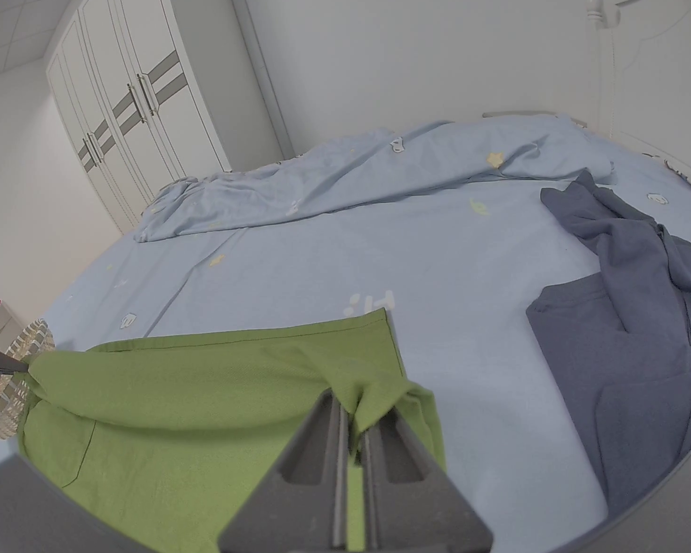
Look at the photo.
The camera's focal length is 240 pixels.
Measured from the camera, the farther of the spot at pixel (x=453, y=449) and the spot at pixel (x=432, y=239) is the spot at pixel (x=432, y=239).
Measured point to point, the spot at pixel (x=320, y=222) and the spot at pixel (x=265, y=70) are 135.4 cm apart.
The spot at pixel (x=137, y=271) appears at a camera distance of 48.8 cm.
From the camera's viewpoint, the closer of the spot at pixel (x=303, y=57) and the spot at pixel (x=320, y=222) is the spot at pixel (x=320, y=222).
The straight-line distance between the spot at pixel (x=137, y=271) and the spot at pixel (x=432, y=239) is 65.2 cm.
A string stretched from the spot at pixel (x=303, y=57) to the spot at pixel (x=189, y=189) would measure 95.0 cm.
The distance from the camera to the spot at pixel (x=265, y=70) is 109.6 cm.
